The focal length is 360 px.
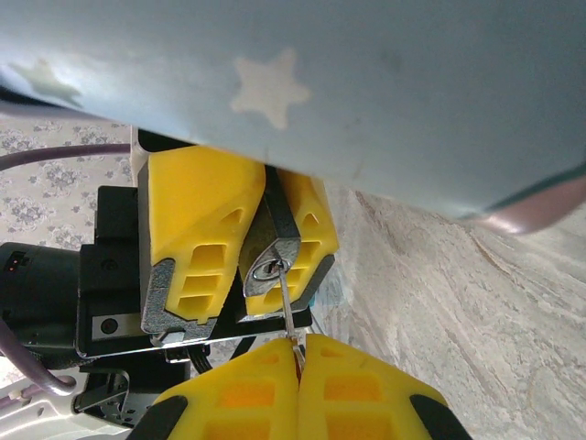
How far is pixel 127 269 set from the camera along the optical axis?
14.5 centimetres

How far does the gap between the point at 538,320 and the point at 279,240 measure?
105mm

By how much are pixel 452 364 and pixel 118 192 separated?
186mm

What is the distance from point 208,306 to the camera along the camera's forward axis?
0.396 ft

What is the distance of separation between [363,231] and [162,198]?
0.785 ft

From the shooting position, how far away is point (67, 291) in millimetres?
189

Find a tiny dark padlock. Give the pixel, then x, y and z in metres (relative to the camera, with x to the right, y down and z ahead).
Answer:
(270, 261), at (-0.007, 0.012, 0.100)

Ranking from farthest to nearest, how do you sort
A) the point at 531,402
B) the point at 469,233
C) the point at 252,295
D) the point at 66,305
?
the point at 66,305 > the point at 469,233 > the point at 531,402 > the point at 252,295

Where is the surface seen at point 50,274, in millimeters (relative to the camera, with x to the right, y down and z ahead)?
(-131, 29, 190)

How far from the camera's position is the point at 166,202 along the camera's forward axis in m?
0.097

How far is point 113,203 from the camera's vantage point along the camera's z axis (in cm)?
14.8

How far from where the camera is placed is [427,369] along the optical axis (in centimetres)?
21.8

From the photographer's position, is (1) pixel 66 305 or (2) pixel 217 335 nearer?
(2) pixel 217 335

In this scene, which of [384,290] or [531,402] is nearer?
[531,402]

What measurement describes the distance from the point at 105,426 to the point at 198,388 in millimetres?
251

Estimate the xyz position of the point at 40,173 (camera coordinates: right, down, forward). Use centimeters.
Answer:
(-44.8, -8.3, 62.6)

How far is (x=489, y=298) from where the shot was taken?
156 mm

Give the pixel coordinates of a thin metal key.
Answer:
(288, 307)

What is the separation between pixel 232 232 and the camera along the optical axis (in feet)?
0.321
